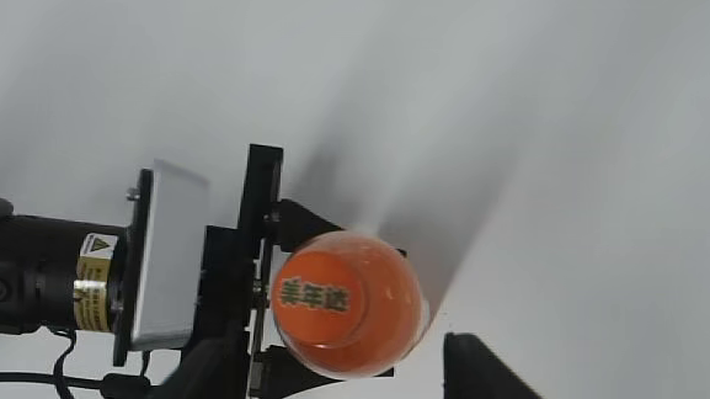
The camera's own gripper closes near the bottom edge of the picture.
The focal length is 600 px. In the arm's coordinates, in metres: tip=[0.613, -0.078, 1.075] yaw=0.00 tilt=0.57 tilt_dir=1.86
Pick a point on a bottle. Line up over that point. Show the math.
Bottle: pixel (350, 308)
Where the gripper would land: (384, 357)
Offset right in the image ≈ -0.007 m
Offset up in the image ≈ 0.017 m
Image right, in the arm's axes = (cos(yaw), sin(yaw)) = (cos(0.00), sin(0.00)) = (1.000, 0.000)
Image up, in the arm's axes = (-sin(yaw), cos(yaw)) = (0.000, 1.000)
Move = offset right × image right + offset up × image up = -0.007 × (1.000, 0.000) + 0.017 × (0.000, 1.000) = (-0.007, 0.017) m
Goal = tip + move = (0.613, -0.078) + (-0.007, 0.017) = (0.606, -0.061) m
Length of the move = √((-0.007)² + 0.017²) = 0.018 m
Already lined up (within 0.02 m)? 0.018 < 0.02, so yes
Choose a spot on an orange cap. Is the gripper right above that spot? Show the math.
Orange cap: pixel (320, 293)
Where the gripper would land: (384, 357)
Offset right in the image ≈ -0.016 m
Offset up in the image ≈ 0.022 m
Image right, in the arm's axes = (cos(yaw), sin(yaw)) = (cos(0.00), sin(0.00)) = (1.000, 0.000)
Image up, in the arm's axes = (-sin(yaw), cos(yaw)) = (0.000, 1.000)
Move = offset right × image right + offset up × image up = -0.016 × (1.000, 0.000) + 0.022 × (0.000, 1.000) = (-0.016, 0.022) m
Goal = tip + move = (0.613, -0.078) + (-0.016, 0.022) = (0.597, -0.056) m
Length of the move = √((-0.016)² + 0.022²) = 0.027 m
Lined up (within 0.02 m)? 0.027 ≥ 0.02, so no
